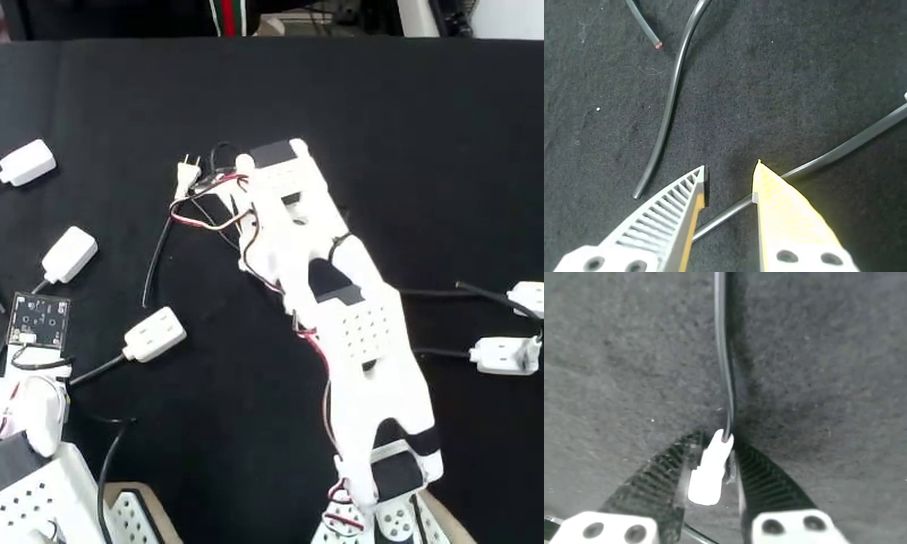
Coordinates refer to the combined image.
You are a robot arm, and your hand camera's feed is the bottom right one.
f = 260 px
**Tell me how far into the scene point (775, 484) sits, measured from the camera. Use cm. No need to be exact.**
9 cm

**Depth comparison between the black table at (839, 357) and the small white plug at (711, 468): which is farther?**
The small white plug

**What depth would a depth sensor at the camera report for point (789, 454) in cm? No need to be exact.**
11 cm

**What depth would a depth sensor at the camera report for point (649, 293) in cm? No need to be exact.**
7 cm

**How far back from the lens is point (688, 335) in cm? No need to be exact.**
8 cm

